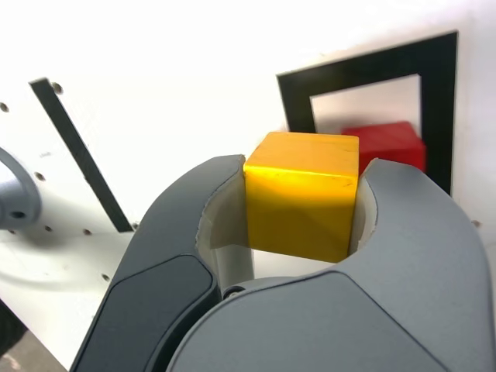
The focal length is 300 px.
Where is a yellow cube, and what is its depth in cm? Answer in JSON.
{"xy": [304, 194], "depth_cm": 10.3}
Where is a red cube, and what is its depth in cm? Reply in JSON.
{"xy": [387, 146], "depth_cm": 16.0}
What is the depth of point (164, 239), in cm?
8.1
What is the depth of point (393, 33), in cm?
16.3
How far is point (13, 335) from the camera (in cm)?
50.1
